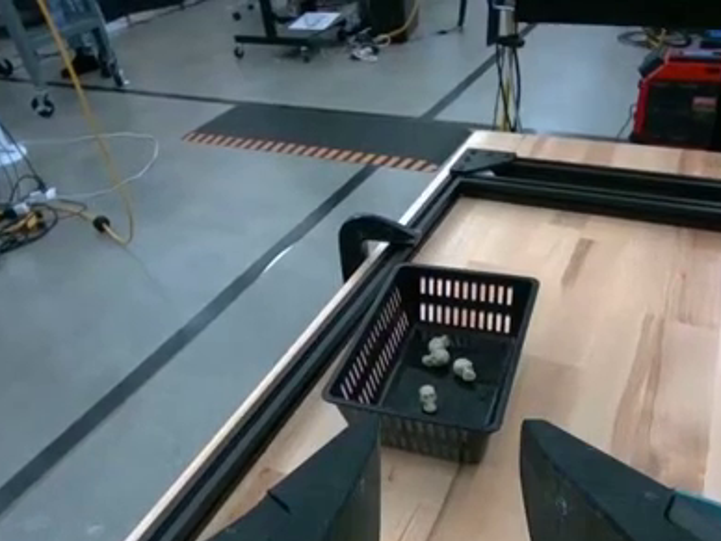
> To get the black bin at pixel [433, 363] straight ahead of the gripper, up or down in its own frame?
down
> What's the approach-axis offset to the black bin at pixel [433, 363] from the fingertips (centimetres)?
32.3 cm
